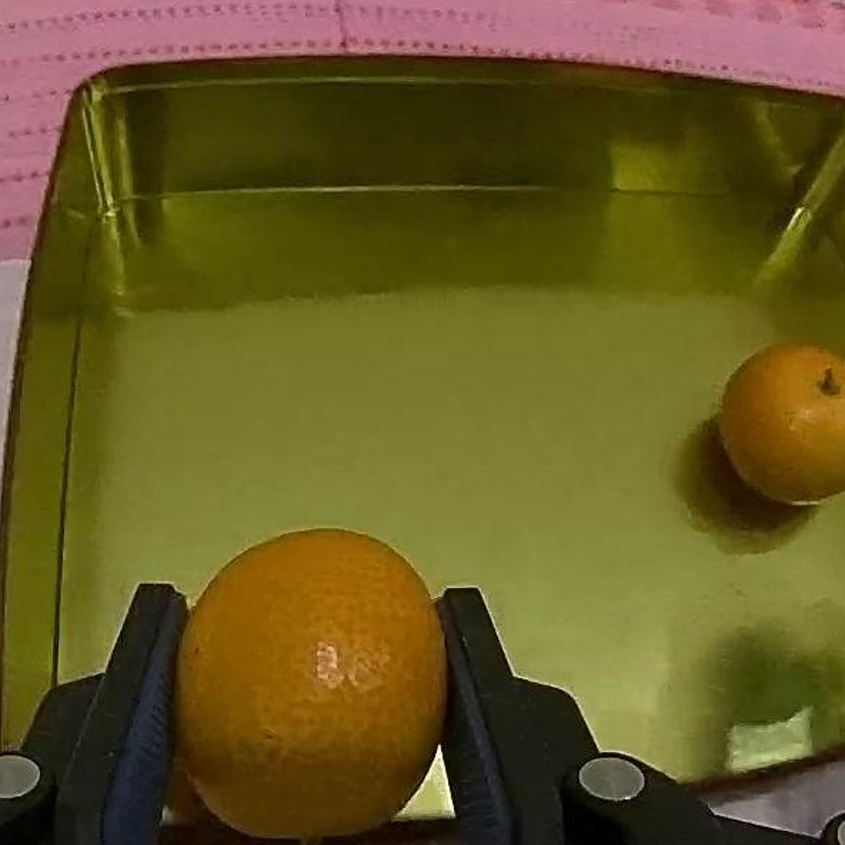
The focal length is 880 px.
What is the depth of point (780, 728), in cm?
16.4
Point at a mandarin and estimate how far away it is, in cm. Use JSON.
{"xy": [311, 680], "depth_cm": 9.3}
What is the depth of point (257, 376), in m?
0.213
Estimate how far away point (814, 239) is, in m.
0.245
